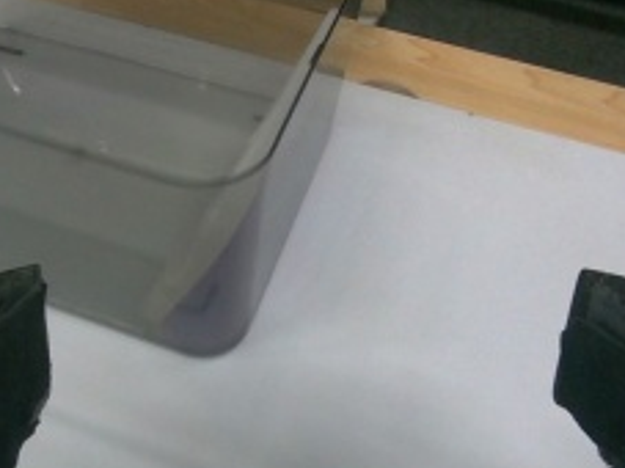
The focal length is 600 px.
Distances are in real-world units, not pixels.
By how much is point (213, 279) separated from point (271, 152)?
50 mm

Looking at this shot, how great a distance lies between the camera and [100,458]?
0.654ft

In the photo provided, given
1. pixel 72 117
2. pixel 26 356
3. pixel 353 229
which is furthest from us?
pixel 72 117

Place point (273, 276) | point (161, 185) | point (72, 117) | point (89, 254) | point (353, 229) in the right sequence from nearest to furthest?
1. point (161, 185)
2. point (89, 254)
3. point (273, 276)
4. point (353, 229)
5. point (72, 117)

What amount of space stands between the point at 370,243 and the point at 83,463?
15.4 centimetres

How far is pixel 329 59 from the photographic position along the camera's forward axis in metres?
0.221

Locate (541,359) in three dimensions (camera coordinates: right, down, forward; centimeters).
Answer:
(9.2, 5.1, 25.3)

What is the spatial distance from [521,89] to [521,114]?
0.026 metres

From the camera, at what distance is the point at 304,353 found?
23.9 cm

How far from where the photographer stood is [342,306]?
256 millimetres

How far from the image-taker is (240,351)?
235mm

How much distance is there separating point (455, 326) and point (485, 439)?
0.049m

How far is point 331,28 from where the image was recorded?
208mm

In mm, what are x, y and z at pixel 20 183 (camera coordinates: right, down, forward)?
(-89, -16, 175)

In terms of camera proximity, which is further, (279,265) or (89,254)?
(279,265)

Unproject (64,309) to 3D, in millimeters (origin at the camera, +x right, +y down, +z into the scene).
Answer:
(-101, 31, 232)

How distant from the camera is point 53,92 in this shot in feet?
1.047

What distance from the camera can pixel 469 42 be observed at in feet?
5.151

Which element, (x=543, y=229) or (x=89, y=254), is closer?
(x=89, y=254)

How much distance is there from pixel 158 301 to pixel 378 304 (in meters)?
0.099

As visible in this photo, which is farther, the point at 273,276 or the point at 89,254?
the point at 273,276

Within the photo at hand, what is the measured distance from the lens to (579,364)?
8.9 cm

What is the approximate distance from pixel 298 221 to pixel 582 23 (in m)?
1.659
